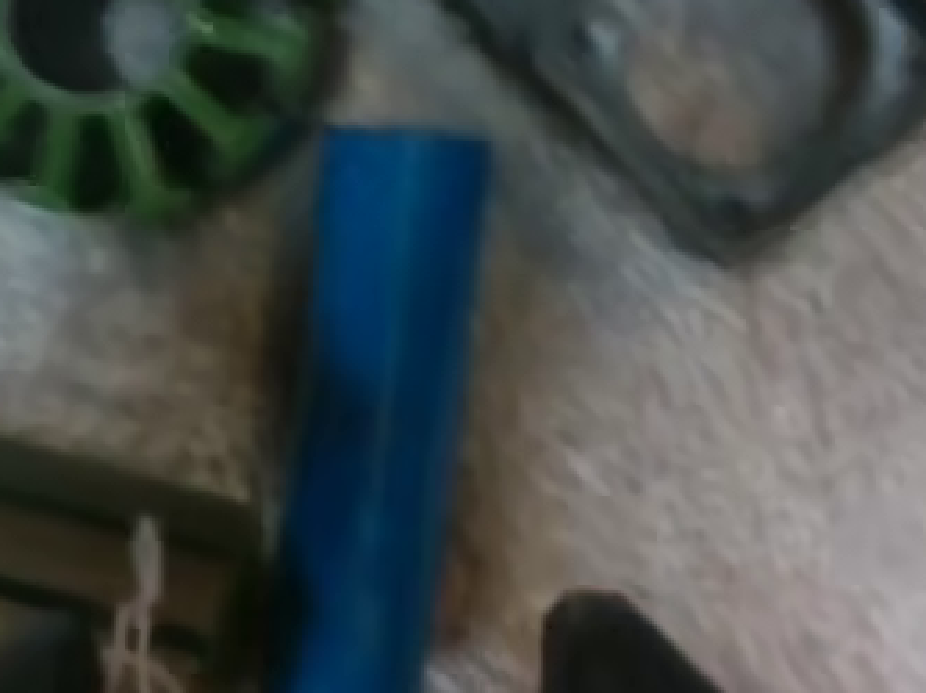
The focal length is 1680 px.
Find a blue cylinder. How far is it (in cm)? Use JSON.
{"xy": [378, 419], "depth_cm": 16.8}
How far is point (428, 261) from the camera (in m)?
0.167
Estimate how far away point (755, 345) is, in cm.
17.6
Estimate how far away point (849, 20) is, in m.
0.166
